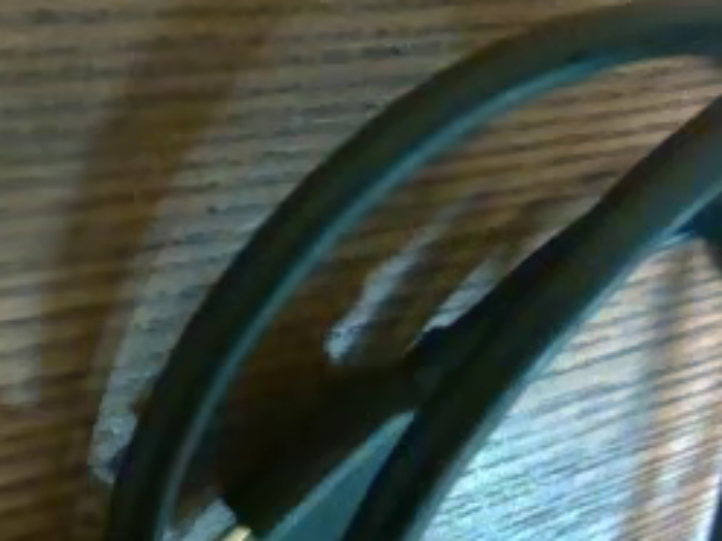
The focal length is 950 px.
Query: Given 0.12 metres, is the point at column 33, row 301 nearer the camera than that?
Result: Yep
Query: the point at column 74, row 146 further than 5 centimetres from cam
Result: Yep
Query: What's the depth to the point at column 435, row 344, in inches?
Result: Approximately 4.2 inches
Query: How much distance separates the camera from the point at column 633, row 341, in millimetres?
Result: Approximately 143 millimetres
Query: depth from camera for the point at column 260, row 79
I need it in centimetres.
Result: Approximately 8.6 centimetres
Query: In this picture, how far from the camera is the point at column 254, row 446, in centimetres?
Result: Approximately 10.1 centimetres
